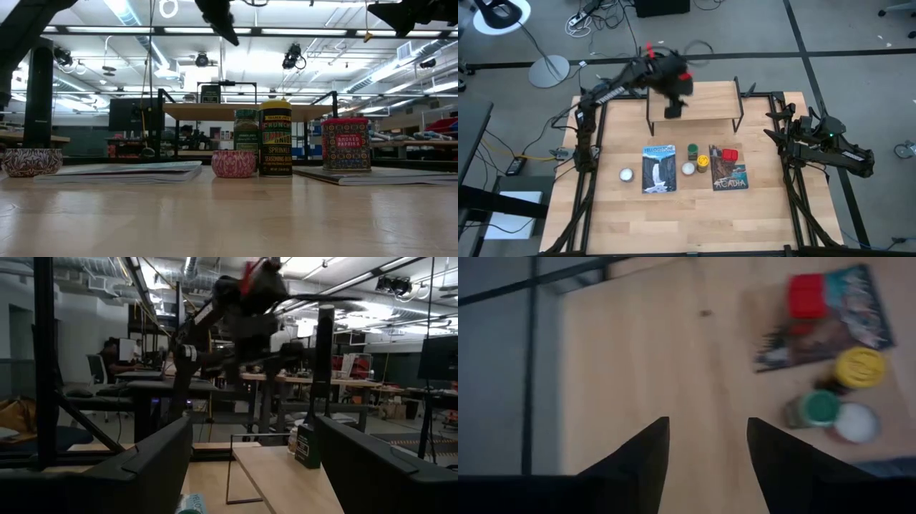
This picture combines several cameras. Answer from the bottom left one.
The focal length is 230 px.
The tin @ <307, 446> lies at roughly 1.6 ft from the camera.
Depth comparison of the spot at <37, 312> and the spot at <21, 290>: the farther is the spot at <21, 290>.
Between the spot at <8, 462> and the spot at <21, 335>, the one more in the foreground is the spot at <8, 462>.
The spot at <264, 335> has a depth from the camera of 1.2 ft.
